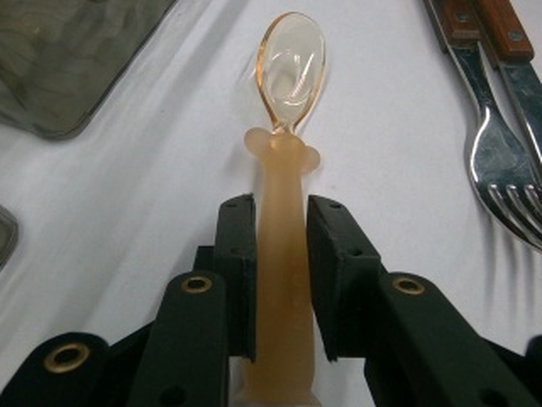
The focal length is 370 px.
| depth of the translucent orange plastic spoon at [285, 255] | 3.5 in |
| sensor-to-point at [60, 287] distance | 4.1 in |
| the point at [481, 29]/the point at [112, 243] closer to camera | the point at [112, 243] |
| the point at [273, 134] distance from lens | 4.2 in |
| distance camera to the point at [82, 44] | 4.4 in |
